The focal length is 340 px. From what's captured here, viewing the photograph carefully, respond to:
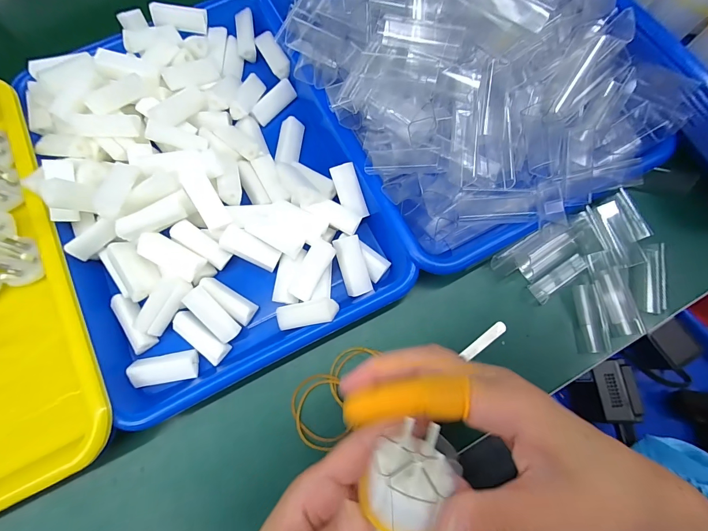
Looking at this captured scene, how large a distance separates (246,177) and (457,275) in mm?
193

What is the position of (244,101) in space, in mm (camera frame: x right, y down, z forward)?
(-95, -142, 295)

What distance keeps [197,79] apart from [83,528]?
1.182 ft

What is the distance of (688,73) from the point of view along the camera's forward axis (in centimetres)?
26.2

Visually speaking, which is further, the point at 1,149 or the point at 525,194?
the point at 1,149

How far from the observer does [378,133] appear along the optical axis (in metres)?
0.274

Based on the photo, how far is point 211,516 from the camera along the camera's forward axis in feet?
0.801

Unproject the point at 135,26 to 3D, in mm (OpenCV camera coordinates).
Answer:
(-192, -211, 300)

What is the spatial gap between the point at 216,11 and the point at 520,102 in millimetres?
292

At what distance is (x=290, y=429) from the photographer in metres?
0.254

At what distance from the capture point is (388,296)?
254 millimetres

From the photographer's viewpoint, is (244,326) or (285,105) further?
(285,105)

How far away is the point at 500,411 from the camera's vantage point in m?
0.152

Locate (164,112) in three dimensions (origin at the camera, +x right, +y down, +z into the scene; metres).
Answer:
(-0.156, -0.126, 0.280)

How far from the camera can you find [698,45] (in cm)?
27.3

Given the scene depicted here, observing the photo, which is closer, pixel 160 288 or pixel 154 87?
pixel 160 288

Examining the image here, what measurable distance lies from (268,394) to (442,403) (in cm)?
14.9

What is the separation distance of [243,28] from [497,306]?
350mm

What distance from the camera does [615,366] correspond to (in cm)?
44.3

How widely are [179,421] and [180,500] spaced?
0.054m

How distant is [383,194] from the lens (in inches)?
10.34
